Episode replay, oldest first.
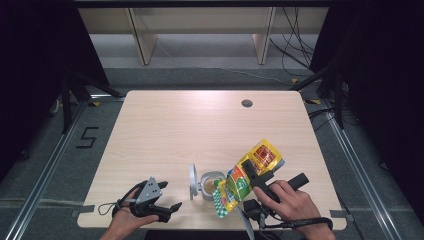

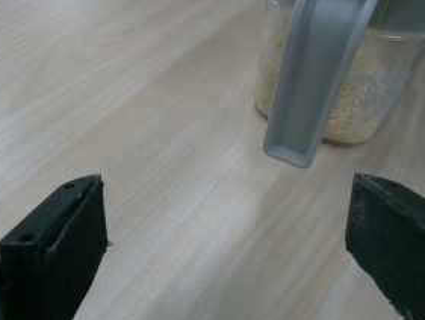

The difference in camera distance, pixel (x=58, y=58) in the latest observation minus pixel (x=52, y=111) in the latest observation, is 31 mm.
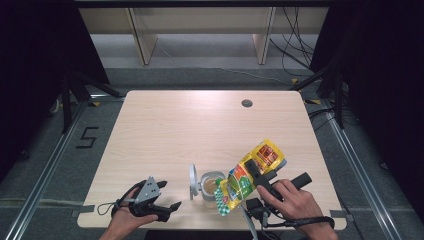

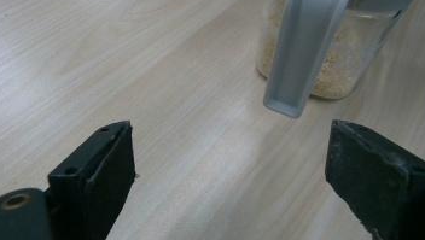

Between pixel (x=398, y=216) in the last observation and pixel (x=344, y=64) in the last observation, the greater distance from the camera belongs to pixel (x=344, y=64) in the last observation.
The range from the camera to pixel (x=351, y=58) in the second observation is 109 mm.
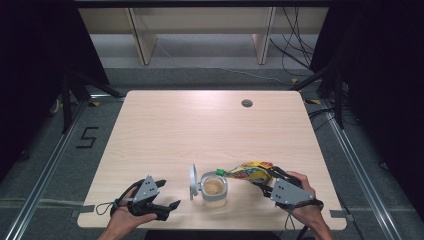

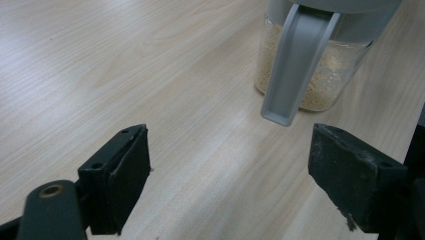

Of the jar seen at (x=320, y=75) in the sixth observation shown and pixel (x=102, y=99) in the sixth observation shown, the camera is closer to the jar seen at (x=320, y=75) in the sixth observation shown.
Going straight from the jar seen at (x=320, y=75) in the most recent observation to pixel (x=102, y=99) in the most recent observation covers 181 mm.
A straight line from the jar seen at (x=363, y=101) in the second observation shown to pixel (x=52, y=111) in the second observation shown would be 172 mm long.
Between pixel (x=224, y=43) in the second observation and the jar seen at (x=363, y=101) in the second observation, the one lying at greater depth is pixel (x=224, y=43) in the second observation.
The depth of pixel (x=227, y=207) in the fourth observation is 140 mm.
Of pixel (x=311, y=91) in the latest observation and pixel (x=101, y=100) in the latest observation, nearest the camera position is pixel (x=311, y=91) in the latest observation.
